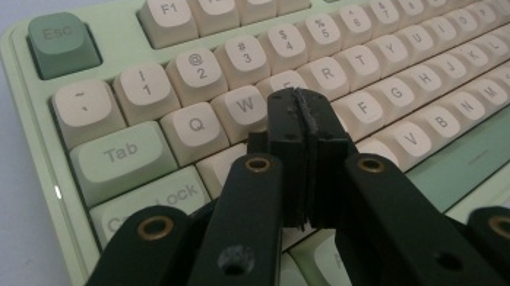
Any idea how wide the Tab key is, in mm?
approximately 17 mm
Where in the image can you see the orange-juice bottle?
I can't find the orange-juice bottle in this picture.
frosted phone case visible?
no
